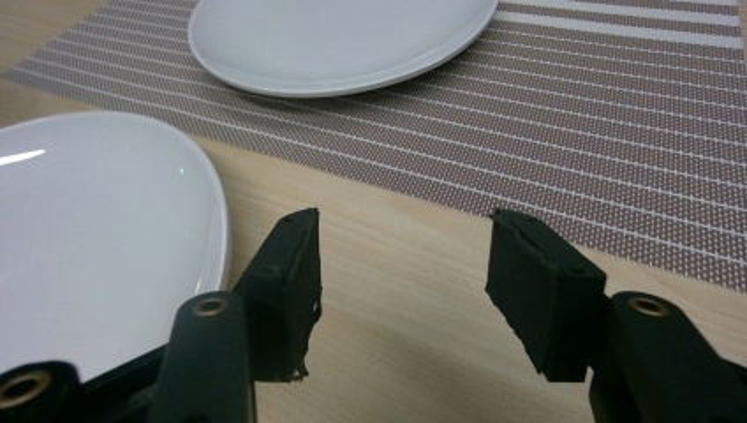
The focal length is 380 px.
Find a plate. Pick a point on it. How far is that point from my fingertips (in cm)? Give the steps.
Where the fingertips would meet: at (403, 233), depth ≈ 11.2 cm
Plate: at (284, 48), depth ≈ 24.8 cm
Ahead = object depth - fingertip depth = 24.8 - 11.2 = 13.6 cm
Right of the fingertips ≈ -6.6 cm
Down from the fingertips ≈ -11.2 cm
Distance = sqrt(ahead^2 + right^2 + down^2) = sqrt(13.6^2 + (-6.6)^2 + (-11.2)^2) = 18.8 cm
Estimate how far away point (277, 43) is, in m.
0.253
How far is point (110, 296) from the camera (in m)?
0.159
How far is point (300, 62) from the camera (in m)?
0.236
